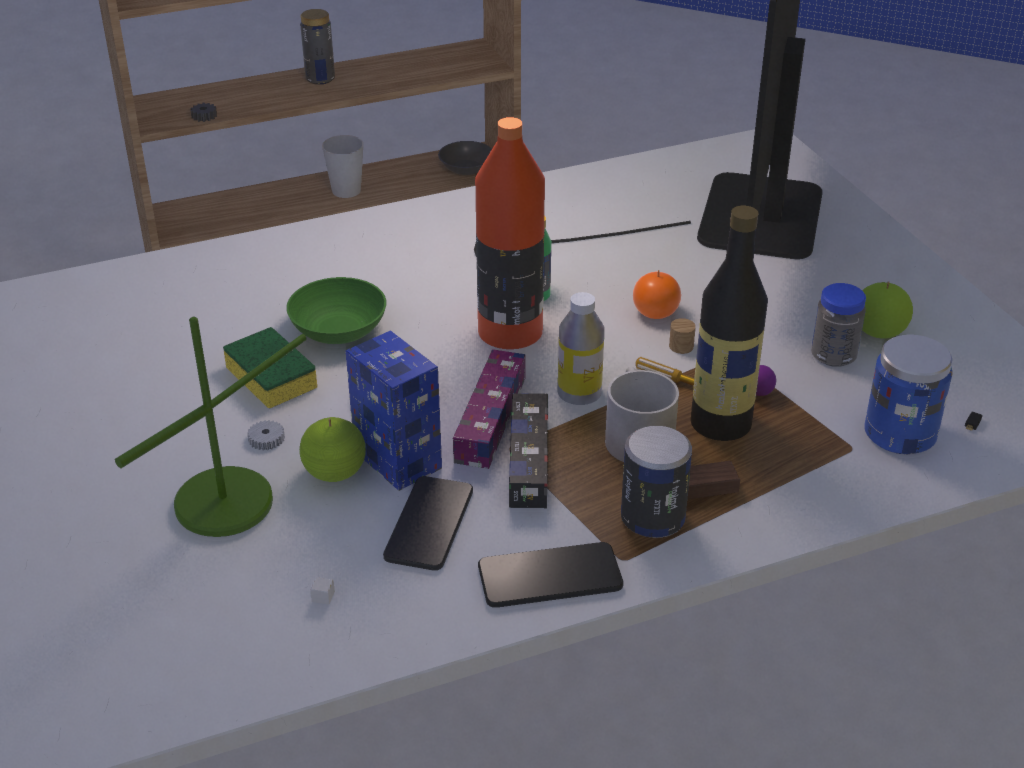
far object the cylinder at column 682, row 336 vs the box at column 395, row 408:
the cylinder
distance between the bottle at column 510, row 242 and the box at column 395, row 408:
0.31m
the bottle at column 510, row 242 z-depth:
1.80m
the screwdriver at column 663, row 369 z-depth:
1.84m
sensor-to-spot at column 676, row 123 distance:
3.89m
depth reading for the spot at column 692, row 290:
2.02m
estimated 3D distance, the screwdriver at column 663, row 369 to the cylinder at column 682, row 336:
0.06m
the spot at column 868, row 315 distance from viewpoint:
1.89m
